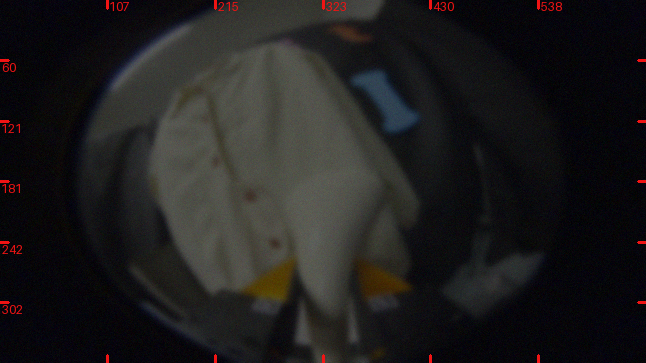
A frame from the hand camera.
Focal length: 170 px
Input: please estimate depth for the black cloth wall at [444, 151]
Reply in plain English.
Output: The black cloth wall at [444, 151] sits 18.3 inches from the camera.
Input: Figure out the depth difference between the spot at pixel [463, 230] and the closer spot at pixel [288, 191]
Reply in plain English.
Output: Taking the spot at pixel [288, 191] as the reference, the spot at pixel [463, 230] is farther away by 11.4 inches.
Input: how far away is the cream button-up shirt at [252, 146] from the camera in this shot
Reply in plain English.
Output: The distance from the camera to the cream button-up shirt at [252, 146] is 7.7 inches.
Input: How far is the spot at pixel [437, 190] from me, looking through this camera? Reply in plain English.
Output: From the viewpoint of this photo, the spot at pixel [437, 190] is 19.1 inches away.
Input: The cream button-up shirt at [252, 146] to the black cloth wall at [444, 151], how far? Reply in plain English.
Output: The 3D distance between the cream button-up shirt at [252, 146] and the black cloth wall at [444, 151] comes to 22.9 inches.
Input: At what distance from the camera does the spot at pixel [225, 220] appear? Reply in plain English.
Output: The spot at pixel [225, 220] sits 7.1 inches from the camera.
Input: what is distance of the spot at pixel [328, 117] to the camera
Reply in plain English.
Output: The distance from the camera to the spot at pixel [328, 117] is 7.2 inches.
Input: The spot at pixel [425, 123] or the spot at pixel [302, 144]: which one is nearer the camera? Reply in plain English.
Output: Of the spot at pixel [425, 123] and the spot at pixel [302, 144], the one in front from the camera's view is the spot at pixel [302, 144].
